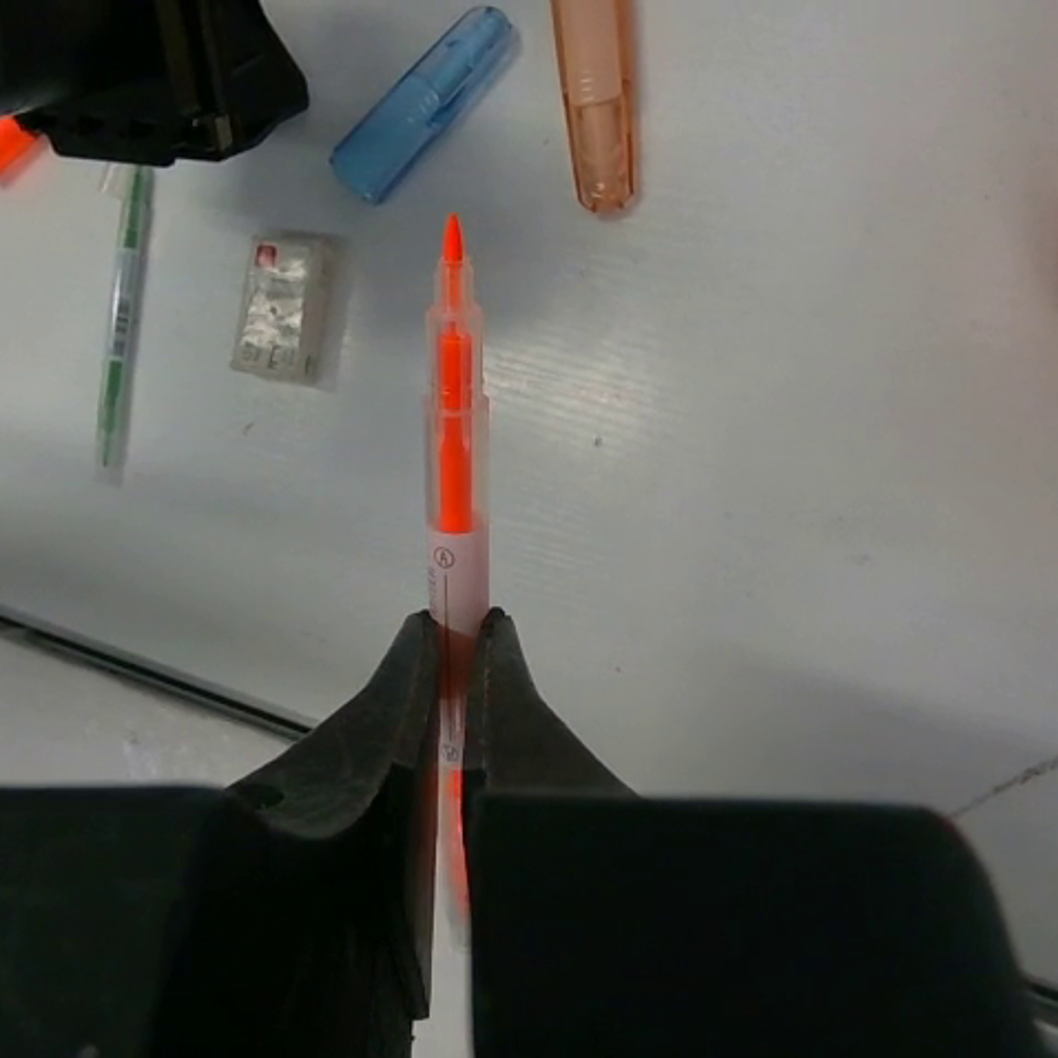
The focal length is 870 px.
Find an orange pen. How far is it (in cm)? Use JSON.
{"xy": [459, 408], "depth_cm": 12.9}
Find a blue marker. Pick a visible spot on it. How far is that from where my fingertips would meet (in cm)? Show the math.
Where the fingertips would meet: at (461, 636), depth ≈ 14.9 cm
Blue marker: at (454, 76), depth ≈ 31.9 cm
Ahead = object depth − fingertip depth = 31.9 − 14.9 = 17.0 cm
Right of the fingertips ≈ -0.9 cm
Down from the fingertips ≈ -18.5 cm
Distance = √(ahead² + right² + down²) = √(17.0² + (-0.9)² + (-18.5)²) = 25.1 cm
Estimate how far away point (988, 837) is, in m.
0.29
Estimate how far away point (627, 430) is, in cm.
31.6
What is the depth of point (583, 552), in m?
0.32
